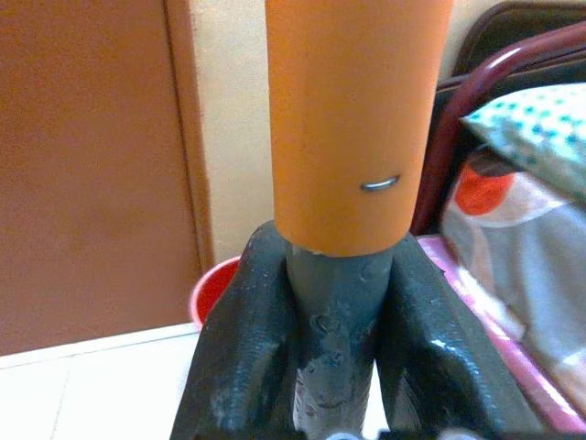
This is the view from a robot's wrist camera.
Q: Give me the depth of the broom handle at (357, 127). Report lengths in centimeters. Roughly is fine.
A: 5 centimeters
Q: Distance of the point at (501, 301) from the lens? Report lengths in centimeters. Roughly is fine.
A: 65 centimeters
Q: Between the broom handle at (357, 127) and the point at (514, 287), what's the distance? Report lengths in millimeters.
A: 675 millimeters
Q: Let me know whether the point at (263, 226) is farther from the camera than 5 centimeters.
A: Yes
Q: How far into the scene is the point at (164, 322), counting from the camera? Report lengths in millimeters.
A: 932 millimeters
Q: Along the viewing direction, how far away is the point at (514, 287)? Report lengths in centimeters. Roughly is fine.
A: 62 centimeters
